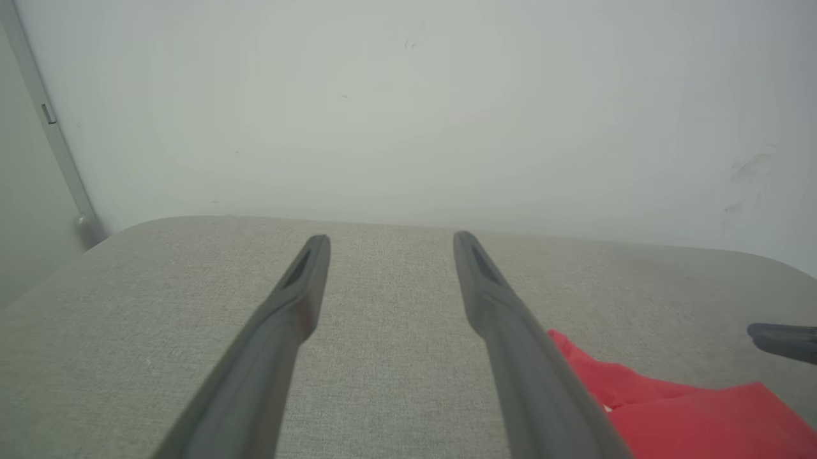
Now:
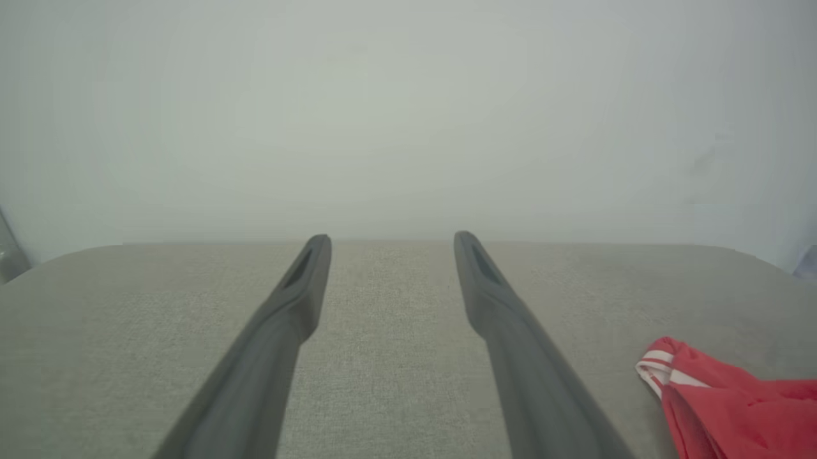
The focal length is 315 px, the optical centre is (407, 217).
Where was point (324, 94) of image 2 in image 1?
[377, 87]
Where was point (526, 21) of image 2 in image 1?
[577, 22]
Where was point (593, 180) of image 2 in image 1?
[633, 180]
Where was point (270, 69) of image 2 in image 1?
[330, 62]
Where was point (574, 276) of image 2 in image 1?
[608, 271]
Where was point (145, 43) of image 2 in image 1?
[219, 35]
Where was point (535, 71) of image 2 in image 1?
[582, 71]
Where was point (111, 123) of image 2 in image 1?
[184, 107]
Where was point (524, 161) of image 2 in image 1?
[565, 159]
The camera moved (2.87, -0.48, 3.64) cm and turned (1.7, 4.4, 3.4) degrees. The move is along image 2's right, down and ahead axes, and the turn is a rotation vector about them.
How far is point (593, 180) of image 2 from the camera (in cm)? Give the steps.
Same point in image 1: (633, 180)
Lens distortion: small
With the camera's turn undone = (633, 180) rotated by (-1.7, -4.4, -3.4) degrees = (595, 179)
Parallax in x = 595 - 593 = 2 px, too small to triangulate
Estimated depth ≈ 63.6 cm
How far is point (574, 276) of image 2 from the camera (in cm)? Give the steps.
Same point in image 1: (608, 271)
Lens distortion: small
With the camera's turn undone = (608, 271) rotated by (-1.7, -4.4, -3.4) degrees = (579, 267)
Parallax in y = 267 - 276 = -9 px, too small to triangulate
Estimated depth ≈ 38.5 cm
